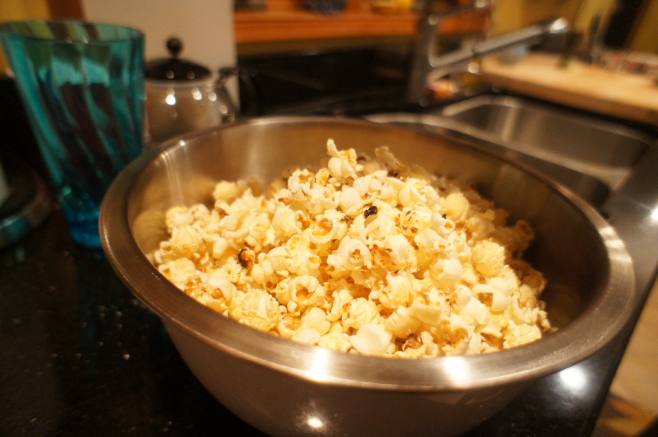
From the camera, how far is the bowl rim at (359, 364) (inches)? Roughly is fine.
That's 10 inches.
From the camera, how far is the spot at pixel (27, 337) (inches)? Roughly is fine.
That's 15 inches.
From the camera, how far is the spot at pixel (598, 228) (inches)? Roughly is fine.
That's 15 inches.
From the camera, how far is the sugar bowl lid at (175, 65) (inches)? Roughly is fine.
That's 23 inches.
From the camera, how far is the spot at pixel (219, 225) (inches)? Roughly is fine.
That's 16 inches.
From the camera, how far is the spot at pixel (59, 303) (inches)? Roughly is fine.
That's 17 inches.
